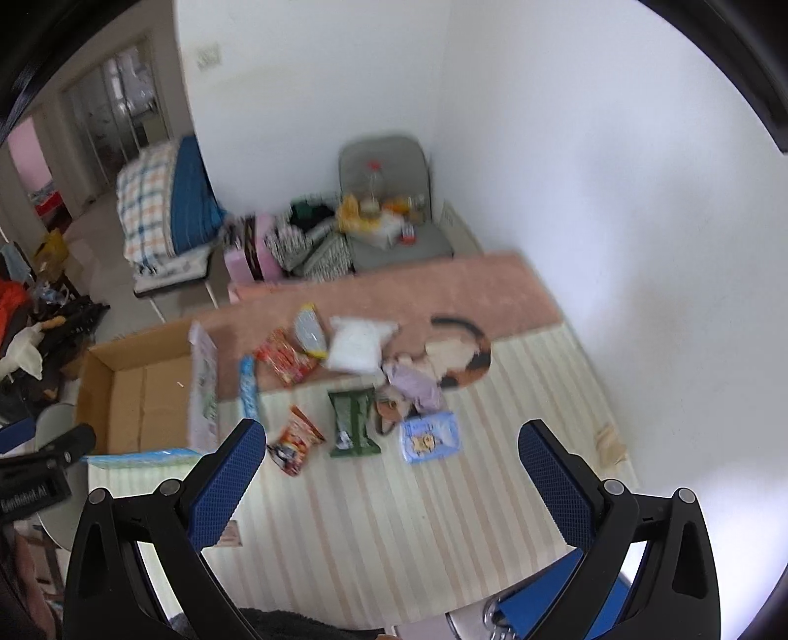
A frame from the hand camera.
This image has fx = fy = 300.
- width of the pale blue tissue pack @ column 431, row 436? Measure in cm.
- Roughly 10.0 centimetres.
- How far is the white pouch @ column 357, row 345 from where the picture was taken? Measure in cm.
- 54.2 centimetres or so.
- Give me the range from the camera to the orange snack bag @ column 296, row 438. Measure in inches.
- I'd estimate 18.1 inches.
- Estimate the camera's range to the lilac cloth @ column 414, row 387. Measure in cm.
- That's 52.2 centimetres.
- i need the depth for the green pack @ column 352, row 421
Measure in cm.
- Its depth is about 47.8 centimetres.
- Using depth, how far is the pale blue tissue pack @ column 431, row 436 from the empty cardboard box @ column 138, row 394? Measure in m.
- Looks like 0.629 metres.
